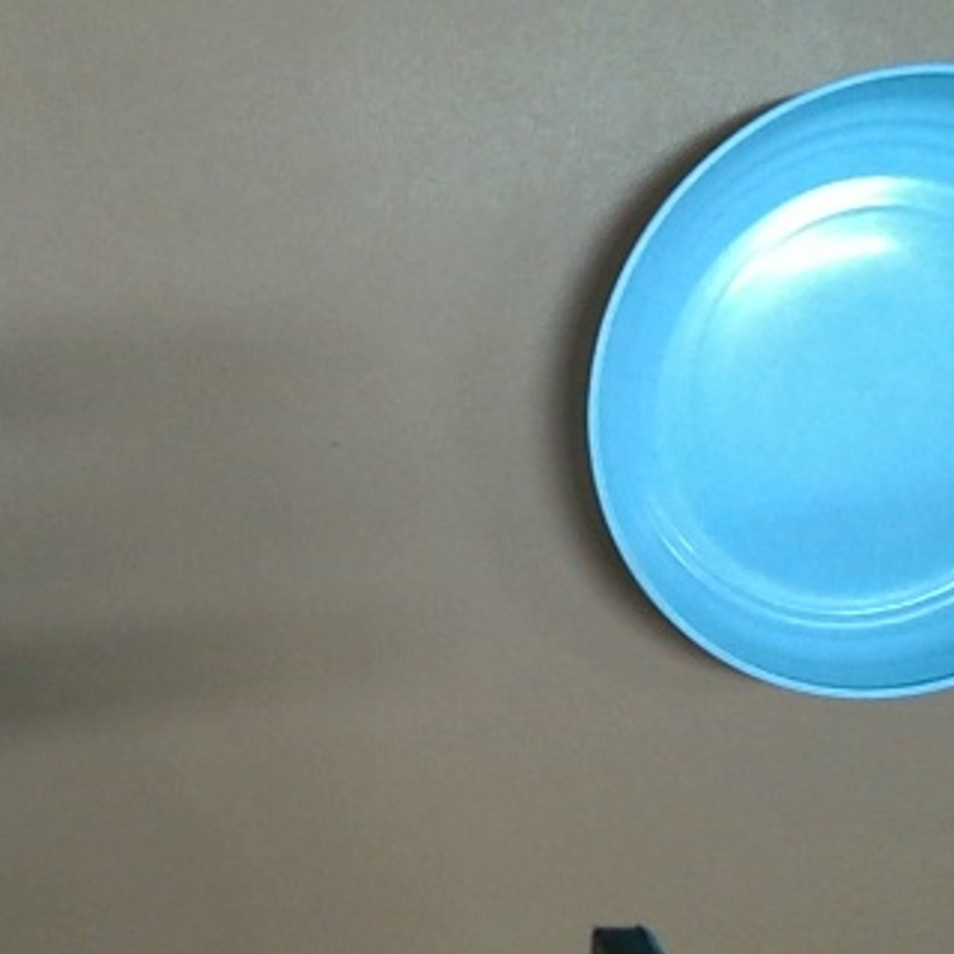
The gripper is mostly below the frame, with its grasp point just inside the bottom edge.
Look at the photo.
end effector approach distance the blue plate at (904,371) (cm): 22.2
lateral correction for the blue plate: right
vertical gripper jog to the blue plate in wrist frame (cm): 8.5 up
